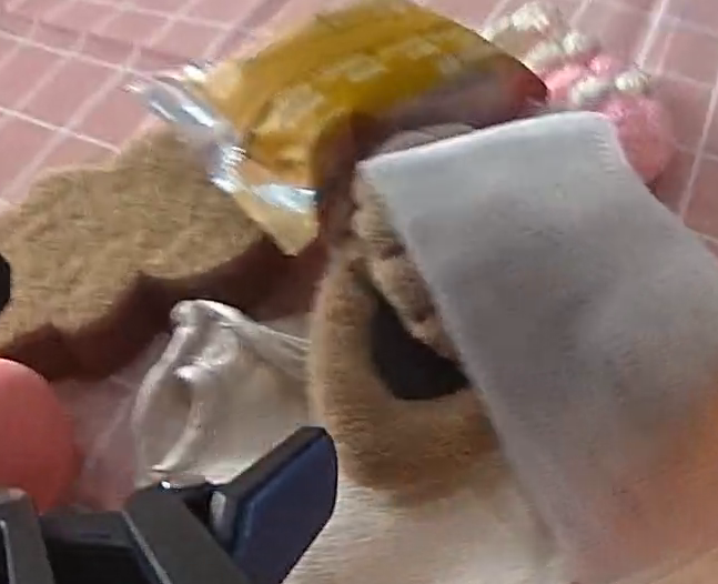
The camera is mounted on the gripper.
which one is more distant the spot at x=191, y=39 or the spot at x=431, y=342
[a] the spot at x=431, y=342
[b] the spot at x=191, y=39
[b] the spot at x=191, y=39
How far into the scene is the spot at x=313, y=111, counting from the camera?
[a] 16 cm
[b] 24 cm
[b] 24 cm
depth from camera for the spot at x=511, y=345
[a] 21 cm
[b] 33 cm
[a] 21 cm
Estimate the distance from the camera to the spot at x=538, y=127.
[a] 22 cm
[b] 9 cm
[c] 6 cm
[d] 15 cm
[a] 22 cm
How far off is the spot at x=463, y=189 from whoever took this picture?
[a] 22 cm
[b] 10 cm
[a] 22 cm
